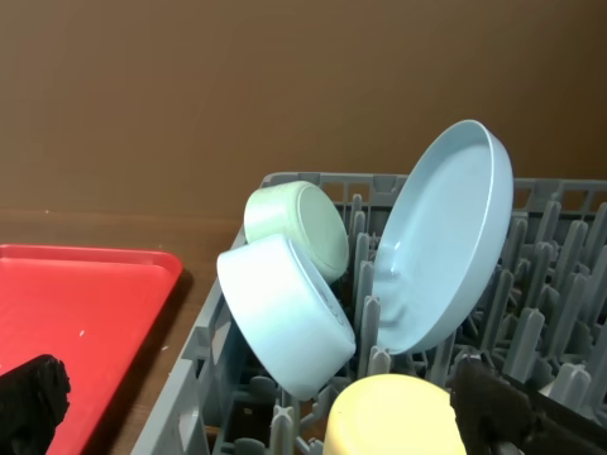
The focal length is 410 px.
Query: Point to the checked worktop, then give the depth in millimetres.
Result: Not in frame.
Query: Give a pixel on the yellow cup, and its distance along the optical axis in millimetres.
Result: (388, 417), 158 mm
